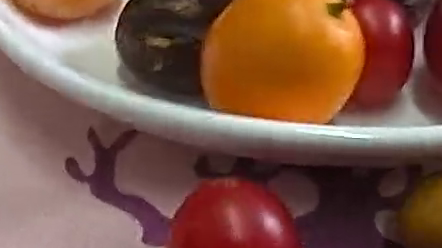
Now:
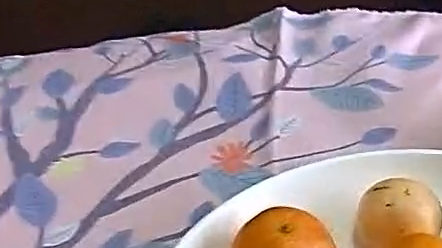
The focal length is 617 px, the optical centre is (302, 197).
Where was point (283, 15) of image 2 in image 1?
out of view
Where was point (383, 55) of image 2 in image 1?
out of view
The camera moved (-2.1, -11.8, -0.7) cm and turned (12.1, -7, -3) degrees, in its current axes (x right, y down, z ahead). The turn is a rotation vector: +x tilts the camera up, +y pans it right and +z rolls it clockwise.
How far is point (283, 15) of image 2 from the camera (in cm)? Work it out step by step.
Same point in image 1: out of view, so can't triangulate
Estimated depth ≈ 53.8 cm
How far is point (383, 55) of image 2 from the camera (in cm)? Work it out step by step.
Same point in image 1: out of view, so can't triangulate
Estimated depth ≈ 48.2 cm
